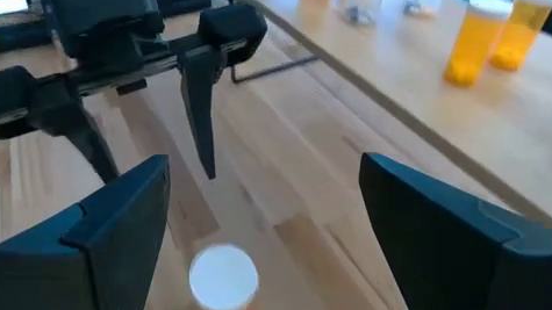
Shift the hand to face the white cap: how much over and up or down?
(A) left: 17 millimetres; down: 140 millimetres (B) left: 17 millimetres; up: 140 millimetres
A
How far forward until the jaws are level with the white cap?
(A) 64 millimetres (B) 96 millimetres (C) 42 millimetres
B
